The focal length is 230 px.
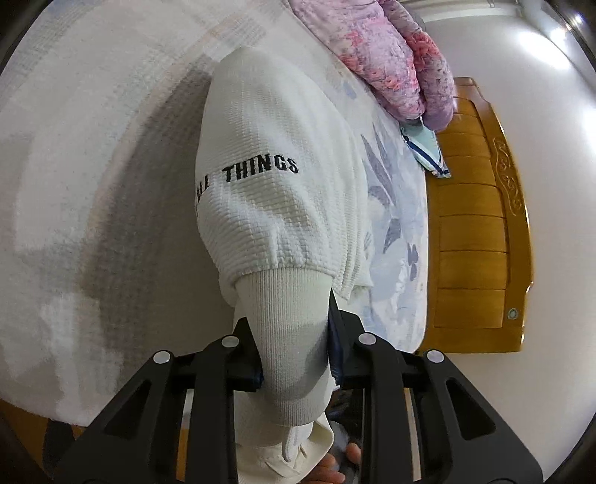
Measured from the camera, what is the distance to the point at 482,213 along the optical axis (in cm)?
83.5

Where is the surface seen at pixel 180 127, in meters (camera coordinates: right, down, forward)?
(-0.101, -0.096, 0.160)

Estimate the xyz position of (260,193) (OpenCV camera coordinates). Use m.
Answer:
(-0.016, -0.019, 0.093)

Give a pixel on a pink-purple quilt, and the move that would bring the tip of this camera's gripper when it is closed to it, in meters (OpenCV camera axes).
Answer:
(395,55), offset (0.267, -0.546, 0.306)

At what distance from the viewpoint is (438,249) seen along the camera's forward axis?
92.1 cm

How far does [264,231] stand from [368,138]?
51.0 cm

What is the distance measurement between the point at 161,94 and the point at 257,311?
0.629ft

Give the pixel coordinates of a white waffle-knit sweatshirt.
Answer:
[268,141]

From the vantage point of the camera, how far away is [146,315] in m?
0.137

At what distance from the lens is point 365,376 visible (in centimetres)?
6.4

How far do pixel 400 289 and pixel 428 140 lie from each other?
716 millimetres

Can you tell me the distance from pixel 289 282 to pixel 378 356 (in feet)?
0.140

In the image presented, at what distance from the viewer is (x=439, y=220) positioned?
94.7cm

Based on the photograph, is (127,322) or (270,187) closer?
(270,187)

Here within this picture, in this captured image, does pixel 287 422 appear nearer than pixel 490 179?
Yes

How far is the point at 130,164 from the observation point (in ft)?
0.426

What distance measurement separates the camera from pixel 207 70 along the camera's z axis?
172 mm

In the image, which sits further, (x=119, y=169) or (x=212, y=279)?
(x=212, y=279)

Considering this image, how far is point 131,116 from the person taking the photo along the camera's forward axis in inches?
4.87

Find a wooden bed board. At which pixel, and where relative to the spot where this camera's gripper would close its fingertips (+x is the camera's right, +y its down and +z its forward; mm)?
(473, 223), offset (829, -112, 721)
